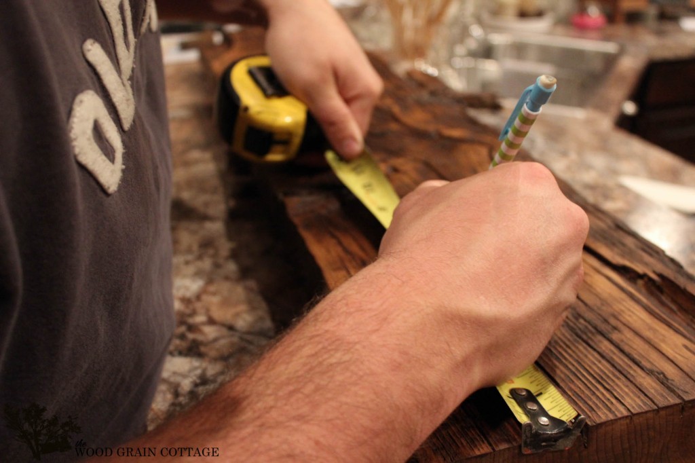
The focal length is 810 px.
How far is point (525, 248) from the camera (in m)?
0.411
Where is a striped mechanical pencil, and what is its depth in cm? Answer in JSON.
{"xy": [523, 118], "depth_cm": 43.9}
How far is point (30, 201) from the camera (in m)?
0.330
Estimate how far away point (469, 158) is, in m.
0.635
